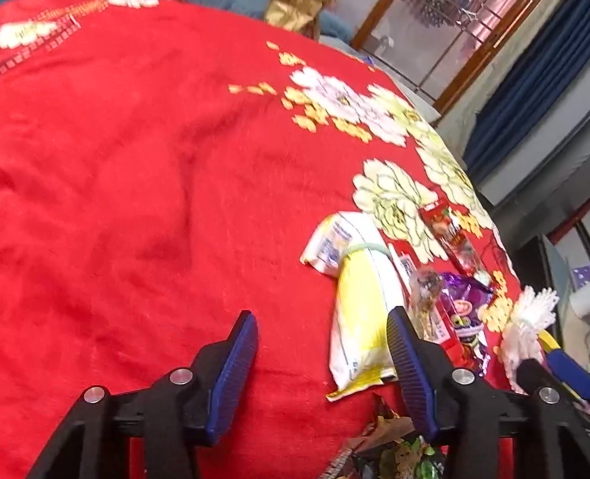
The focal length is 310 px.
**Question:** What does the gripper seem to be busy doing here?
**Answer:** Picking up or sorting wrappers

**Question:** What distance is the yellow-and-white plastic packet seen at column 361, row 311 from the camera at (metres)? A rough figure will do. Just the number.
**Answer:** 0.13

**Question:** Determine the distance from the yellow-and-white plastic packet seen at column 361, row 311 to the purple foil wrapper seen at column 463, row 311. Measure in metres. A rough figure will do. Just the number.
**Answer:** 0.09

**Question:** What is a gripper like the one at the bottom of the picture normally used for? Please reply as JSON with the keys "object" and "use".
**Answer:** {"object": "gripper", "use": "grasping and moving objects"}

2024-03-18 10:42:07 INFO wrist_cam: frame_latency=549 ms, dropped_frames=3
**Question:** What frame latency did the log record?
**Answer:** The log recorded a frame latency of 549 ms.

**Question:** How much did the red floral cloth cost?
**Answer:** I can't tell its price from the photo.

